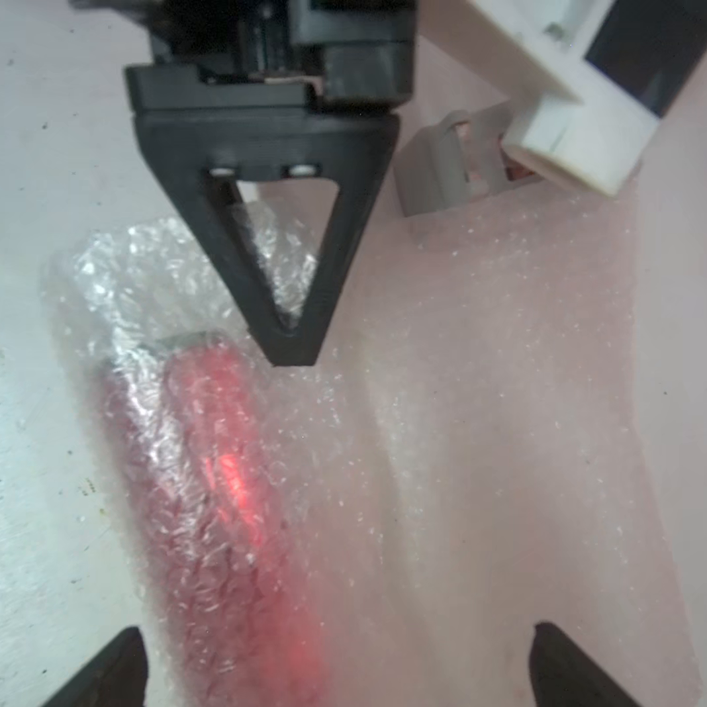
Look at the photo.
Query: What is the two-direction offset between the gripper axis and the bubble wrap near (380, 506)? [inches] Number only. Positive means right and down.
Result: [0.6, 2.2]
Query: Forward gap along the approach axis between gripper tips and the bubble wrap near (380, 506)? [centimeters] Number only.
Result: 11.3
